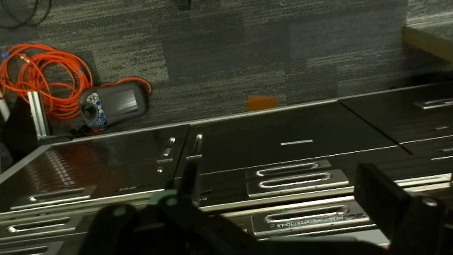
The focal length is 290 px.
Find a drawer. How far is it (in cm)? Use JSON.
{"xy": [315, 131], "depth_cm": 90.7}
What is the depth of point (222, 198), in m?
0.633
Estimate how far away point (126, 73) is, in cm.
126.0
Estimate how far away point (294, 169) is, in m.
0.700
